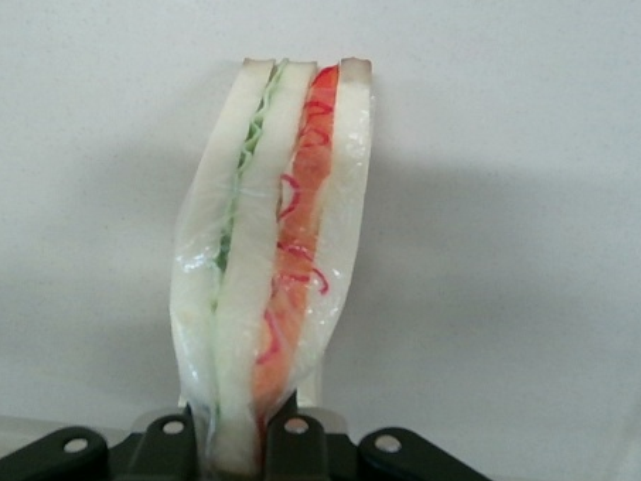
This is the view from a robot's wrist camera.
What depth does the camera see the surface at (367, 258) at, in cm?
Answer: 22.7cm.
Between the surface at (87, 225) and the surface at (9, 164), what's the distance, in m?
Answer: 0.037m.
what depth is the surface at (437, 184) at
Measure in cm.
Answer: 22.0cm.
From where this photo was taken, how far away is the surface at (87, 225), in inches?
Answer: 8.4in.
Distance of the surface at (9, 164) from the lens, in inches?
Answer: 8.0in.
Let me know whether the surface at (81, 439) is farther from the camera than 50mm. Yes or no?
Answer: Yes.
